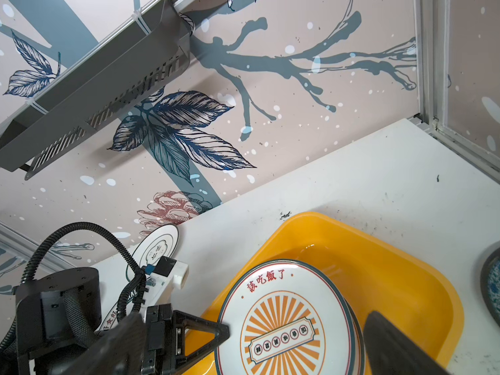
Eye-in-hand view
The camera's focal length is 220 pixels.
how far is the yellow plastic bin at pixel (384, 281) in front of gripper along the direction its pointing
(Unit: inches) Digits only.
6.6
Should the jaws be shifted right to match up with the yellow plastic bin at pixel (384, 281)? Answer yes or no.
yes
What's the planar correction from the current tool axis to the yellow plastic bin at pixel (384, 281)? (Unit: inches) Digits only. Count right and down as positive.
[7.2, 6.0]
